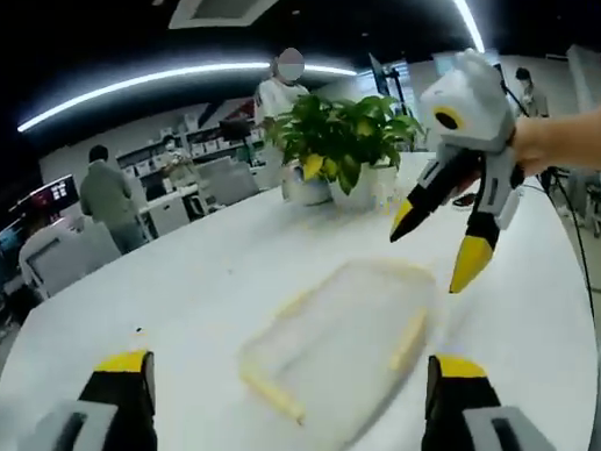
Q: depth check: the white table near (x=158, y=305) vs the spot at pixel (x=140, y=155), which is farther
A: The spot at pixel (x=140, y=155)
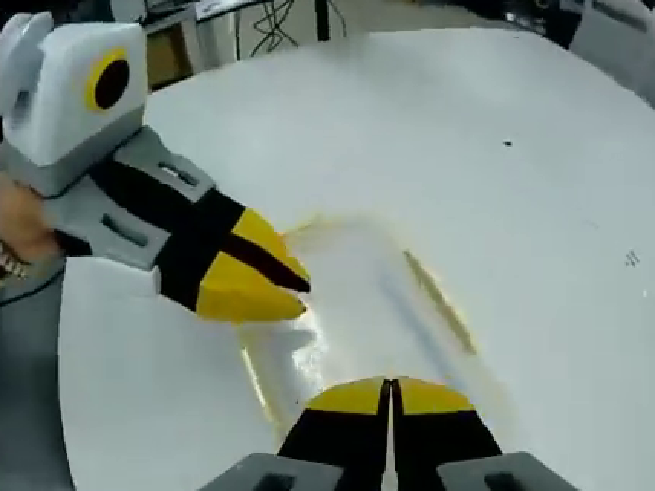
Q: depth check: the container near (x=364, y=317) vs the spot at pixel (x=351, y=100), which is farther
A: The spot at pixel (x=351, y=100)
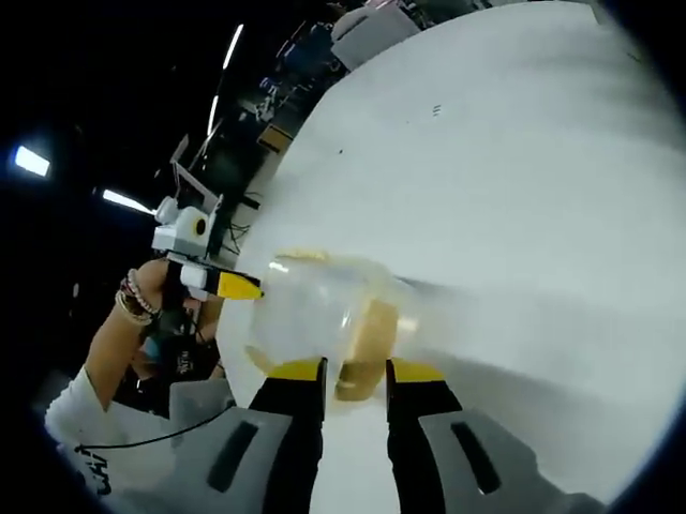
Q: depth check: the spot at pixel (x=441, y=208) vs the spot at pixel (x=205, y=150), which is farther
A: The spot at pixel (x=205, y=150)
